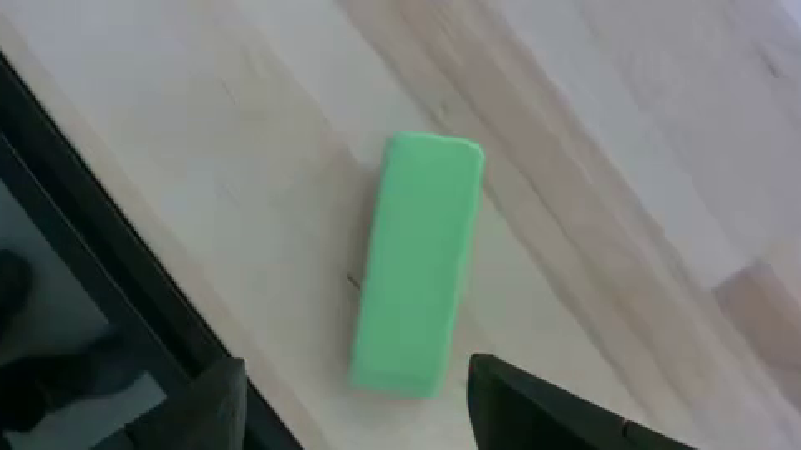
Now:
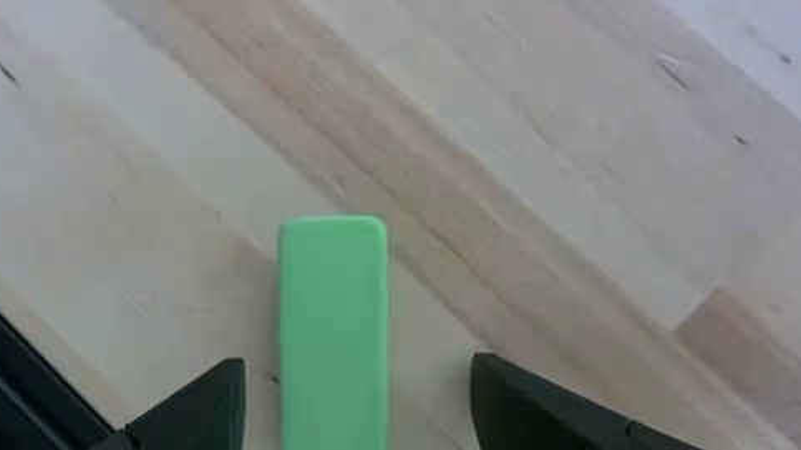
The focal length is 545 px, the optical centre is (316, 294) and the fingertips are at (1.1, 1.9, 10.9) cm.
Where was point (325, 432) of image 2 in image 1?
[398, 331]
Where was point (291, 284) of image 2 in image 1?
[388, 196]
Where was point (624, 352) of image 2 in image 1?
[664, 301]
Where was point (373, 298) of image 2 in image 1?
[462, 217]
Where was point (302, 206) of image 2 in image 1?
[404, 124]
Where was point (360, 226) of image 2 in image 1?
[463, 152]
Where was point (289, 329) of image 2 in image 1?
[379, 238]
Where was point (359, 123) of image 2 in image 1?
[471, 57]
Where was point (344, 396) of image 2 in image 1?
[420, 302]
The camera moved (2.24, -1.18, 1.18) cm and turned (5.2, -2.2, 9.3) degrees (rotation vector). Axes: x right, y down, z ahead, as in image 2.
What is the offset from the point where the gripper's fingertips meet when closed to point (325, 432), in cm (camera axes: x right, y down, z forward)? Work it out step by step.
Same point in image 1: (398, 331)
Lens distortion: small
With the camera's turn undone = (398, 331) rotated by (-5.2, 2.2, -9.3) degrees = (429, 366)
Shift in x = 429 − 325 = 104 px
Pixels from centre = 429 − 316 = 113 px
Depth = (focal length × move right − pixels from centre × move ahead) ÷ shift = (545 × 2.24 − 113 × 1.18) ÷ 104 = (1220.8 − 133.34) ÷ 104 = 1087.46 ÷ 104 = 10.5 cm
Right of the camera = (x − centre x) × depth ÷ focal length = (325 − 316) × 10.5 ÷ 545 = 0.2 cm
Down from the camera = (y − centre y) × depth ÷ focal length = (432 − 294) × 10.5 ÷ 545 = 2.7 cm
From the fingertips = (right, down, depth) − fingertips = (0.2, 2.7, 10.5) − (1.1, 1.9, 10.9) = (-0.9, 0.8, -0.4) cm
Between the fingers? yes
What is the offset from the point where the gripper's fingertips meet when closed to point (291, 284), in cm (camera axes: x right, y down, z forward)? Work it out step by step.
Same point in image 1: (388, 196)
Lens distortion: small
With the camera's turn undone = (388, 196) rotated by (-5.2, 2.2, -9.3) degrees = (396, 234)
Shift in x = 396 − 291 = 105 px
Pixels from centre = 396 − 316 = 80 px
Depth = (focal length × move right − pixels from centre × move ahead) ÷ shift = (545 × 2.24 − 80 × 1.18) ÷ 105 = (1220.8 − 94.4) ÷ 105 = 1126.4 ÷ 105 = 10.7 cm
Right of the camera = (x − centre x) × depth ÷ focal length = (291 − 316) × 10.7 ÷ 545 = -0.5 cm
Down from the camera = (y − centre y) × depth ÷ focal length = (284 − 294) × 10.7 ÷ 545 = -0.2 cm
From the fingertips = (right, down, depth) − fingertips = (-0.5, -0.2, 10.7) − (1.1, 1.9, 10.9) = (-1.6, -2.1, -0.2) cm
Between the fingers? no
